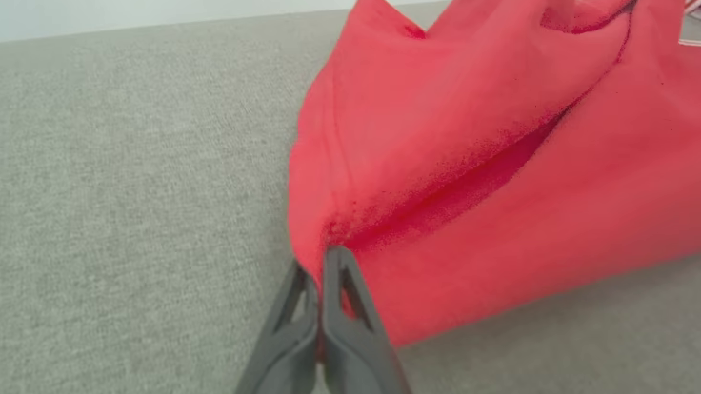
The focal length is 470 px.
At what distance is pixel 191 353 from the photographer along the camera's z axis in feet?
0.47

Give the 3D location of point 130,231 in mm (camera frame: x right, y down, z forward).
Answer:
(-86, 13, 175)

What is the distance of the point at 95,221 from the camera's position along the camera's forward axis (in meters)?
0.18

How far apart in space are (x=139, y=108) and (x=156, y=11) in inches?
13.45

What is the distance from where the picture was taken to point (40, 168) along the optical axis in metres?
0.20

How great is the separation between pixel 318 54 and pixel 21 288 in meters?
0.23

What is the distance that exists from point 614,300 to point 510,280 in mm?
53

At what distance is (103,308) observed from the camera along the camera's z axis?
149 mm

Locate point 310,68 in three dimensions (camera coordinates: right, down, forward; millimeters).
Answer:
(-26, -81, 302)

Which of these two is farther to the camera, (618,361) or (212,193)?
(212,193)

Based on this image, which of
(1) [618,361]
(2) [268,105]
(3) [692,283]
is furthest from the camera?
(2) [268,105]

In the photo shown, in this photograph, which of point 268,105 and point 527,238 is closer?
point 527,238

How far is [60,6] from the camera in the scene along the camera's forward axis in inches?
18.87

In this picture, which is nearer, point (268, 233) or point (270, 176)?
point (268, 233)

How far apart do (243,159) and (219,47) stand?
14.3 cm

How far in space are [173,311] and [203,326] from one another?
0.01m

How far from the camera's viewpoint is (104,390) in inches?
5.12

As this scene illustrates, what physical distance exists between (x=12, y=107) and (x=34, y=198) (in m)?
0.09

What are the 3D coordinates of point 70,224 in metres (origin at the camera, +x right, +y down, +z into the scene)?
(-0.111, 0.010, 0.175)

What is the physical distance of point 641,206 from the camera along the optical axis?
0.17 metres

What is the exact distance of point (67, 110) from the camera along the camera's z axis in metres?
0.24

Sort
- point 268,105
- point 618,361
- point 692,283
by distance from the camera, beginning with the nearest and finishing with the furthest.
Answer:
point 618,361, point 692,283, point 268,105

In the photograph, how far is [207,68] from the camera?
0.958 feet
